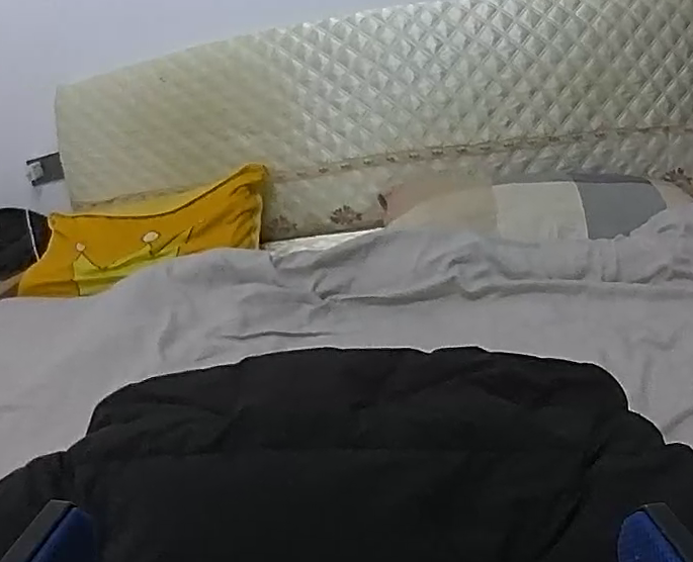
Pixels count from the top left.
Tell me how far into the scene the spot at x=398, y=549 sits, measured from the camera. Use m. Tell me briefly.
Looking through the camera, the spot at x=398, y=549 is about 0.31 m away.
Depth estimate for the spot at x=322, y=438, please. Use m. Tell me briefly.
The z-distance from the camera to the spot at x=322, y=438 is 0.39 m.
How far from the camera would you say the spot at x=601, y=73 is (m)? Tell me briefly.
From where the picture was taken, the spot at x=601, y=73 is about 1.31 m away.
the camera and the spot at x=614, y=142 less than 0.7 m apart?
No.
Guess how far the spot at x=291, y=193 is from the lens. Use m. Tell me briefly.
Measured from the camera, the spot at x=291, y=193 is 1.53 m away.
